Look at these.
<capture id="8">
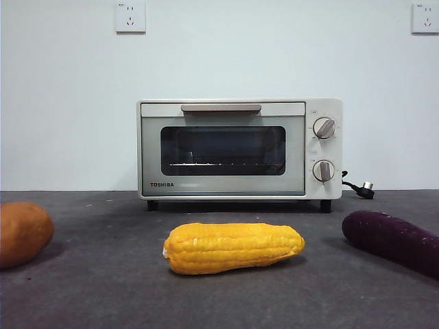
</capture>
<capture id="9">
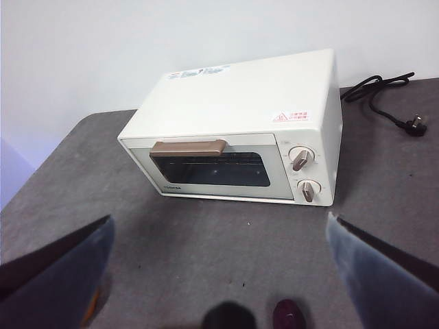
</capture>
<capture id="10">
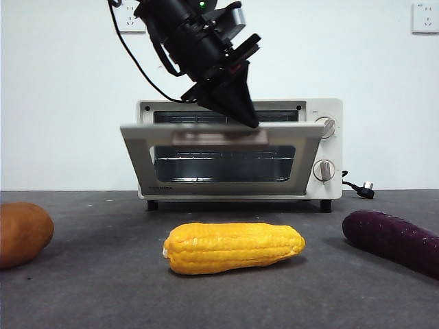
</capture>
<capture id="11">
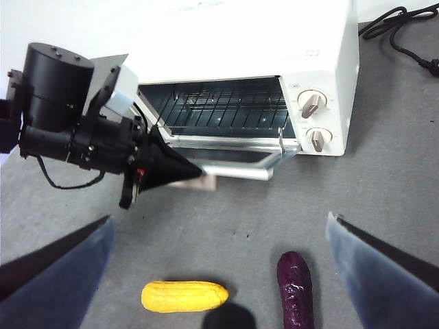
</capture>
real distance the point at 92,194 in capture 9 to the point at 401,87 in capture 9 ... 79.2 cm
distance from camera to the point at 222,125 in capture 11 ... 63.0 cm
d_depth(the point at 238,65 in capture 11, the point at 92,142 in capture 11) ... 6.5 cm
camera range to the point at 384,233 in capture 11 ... 42.7 cm
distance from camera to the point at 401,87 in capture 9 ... 70.8 cm
